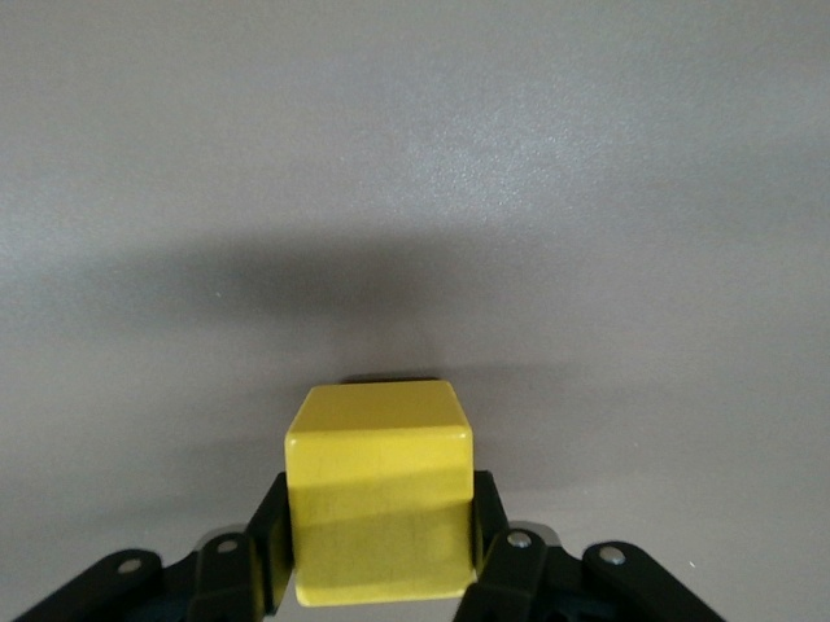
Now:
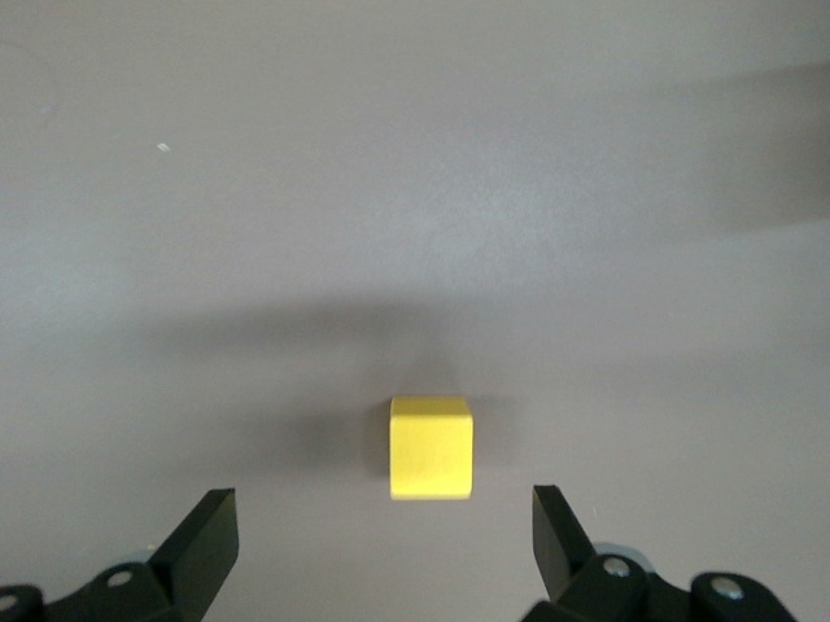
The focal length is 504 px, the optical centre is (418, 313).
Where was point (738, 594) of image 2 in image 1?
on the gripper
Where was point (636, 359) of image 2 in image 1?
[781, 302]
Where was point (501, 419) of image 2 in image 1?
[522, 422]
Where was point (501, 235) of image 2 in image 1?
[516, 55]
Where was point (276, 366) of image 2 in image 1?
[90, 338]
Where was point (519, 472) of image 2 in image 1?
[556, 514]
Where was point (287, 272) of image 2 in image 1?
[86, 152]
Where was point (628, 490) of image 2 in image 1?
[754, 538]
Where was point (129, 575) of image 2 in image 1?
on the gripper
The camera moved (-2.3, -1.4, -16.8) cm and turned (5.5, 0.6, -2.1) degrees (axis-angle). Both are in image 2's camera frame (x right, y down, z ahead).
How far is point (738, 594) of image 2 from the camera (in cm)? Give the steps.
In image 1: it moves with the camera, so can't triangulate
Depth ≈ 9.3 cm
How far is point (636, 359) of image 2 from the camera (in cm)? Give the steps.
In image 1: (781, 302)
Lens distortion: small
Corrected for the turn = (781, 302) rotated by (-5.5, -0.6, 2.1) degrees = (774, 364)
Disparity in x = 774 − 636 = 138 px
Pixels from centre = 774 − 418 = 356 px
Depth = (focal length × move right − pixels from centre × move ahead) / disparity = (504 × (-2.3) − 356 × (-16.8)) / 138 = (-1159.2 − (-5980.8)) / 138 = 4821.6 / 138 = 34.9 cm
